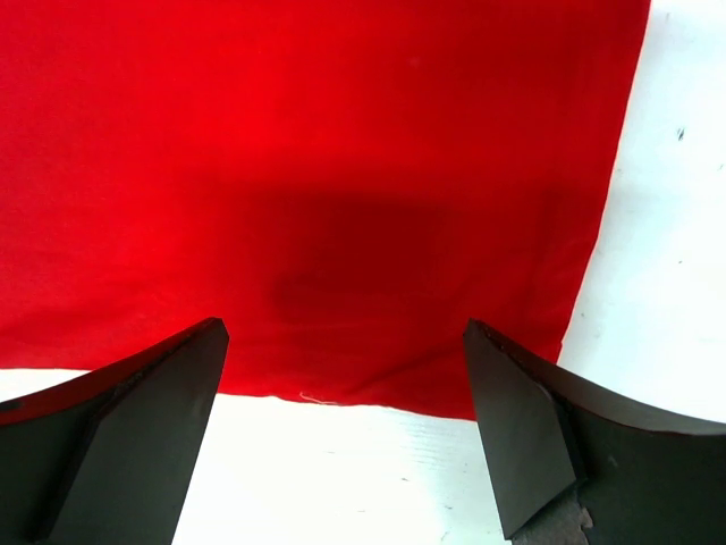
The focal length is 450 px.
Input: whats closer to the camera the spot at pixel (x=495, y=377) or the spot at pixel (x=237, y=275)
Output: the spot at pixel (x=495, y=377)
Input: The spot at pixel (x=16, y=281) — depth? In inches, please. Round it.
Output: roughly 8 inches
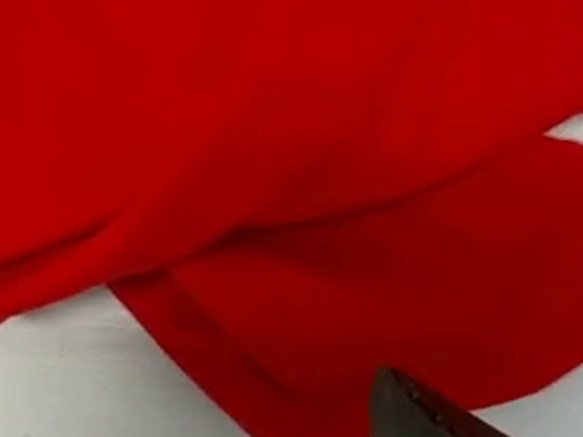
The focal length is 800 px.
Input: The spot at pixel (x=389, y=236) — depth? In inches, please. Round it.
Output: roughly 9 inches
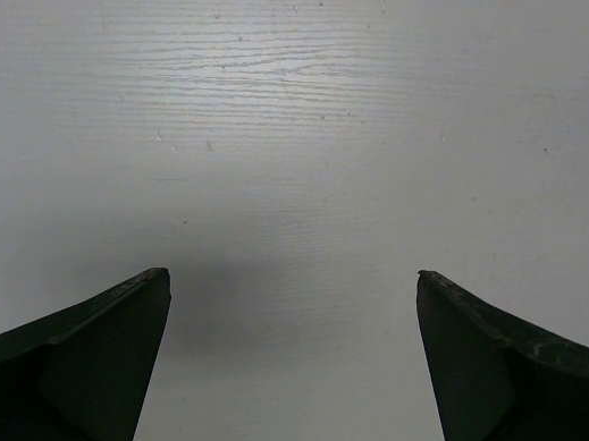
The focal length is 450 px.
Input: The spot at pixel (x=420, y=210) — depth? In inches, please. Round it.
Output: roughly 13 inches
